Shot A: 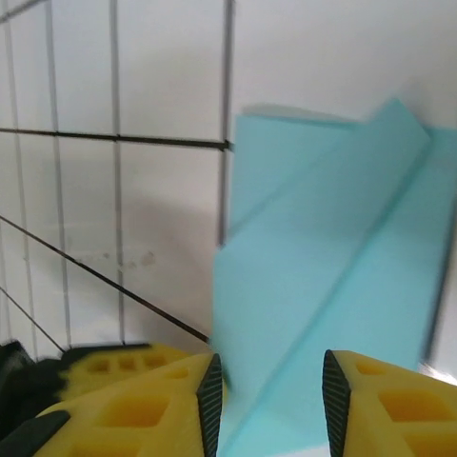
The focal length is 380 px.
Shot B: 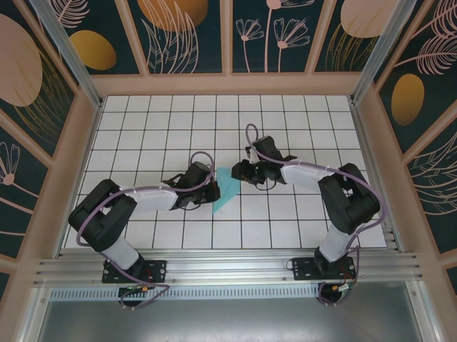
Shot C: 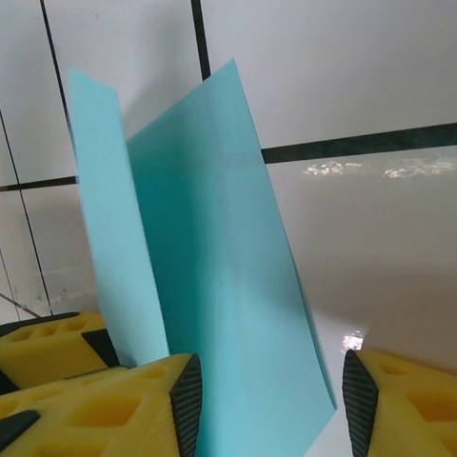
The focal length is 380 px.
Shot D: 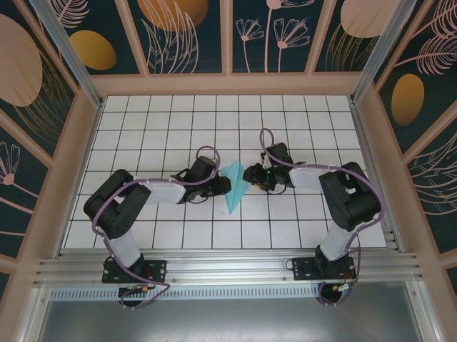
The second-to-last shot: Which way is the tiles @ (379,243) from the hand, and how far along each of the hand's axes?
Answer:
right: 2.3 centimeters, up: 3.3 centimeters, forward: 0.5 centimeters
